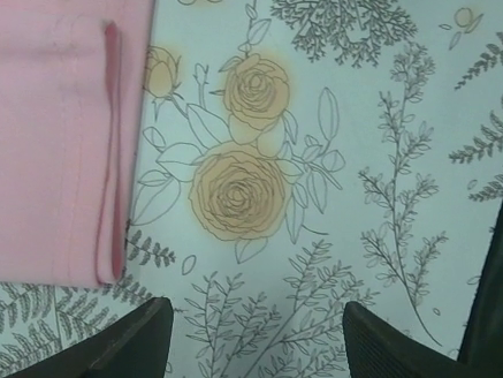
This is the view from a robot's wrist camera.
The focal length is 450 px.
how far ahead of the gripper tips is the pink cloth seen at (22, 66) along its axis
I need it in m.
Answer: Approximately 0.081 m.
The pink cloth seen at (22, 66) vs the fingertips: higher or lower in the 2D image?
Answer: In the 2D image, the pink cloth seen at (22, 66) appears higher than the fingertips.
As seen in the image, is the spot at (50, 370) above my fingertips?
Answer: No.
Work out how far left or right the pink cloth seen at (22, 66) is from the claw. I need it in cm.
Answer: I'd say 8.9 cm left.
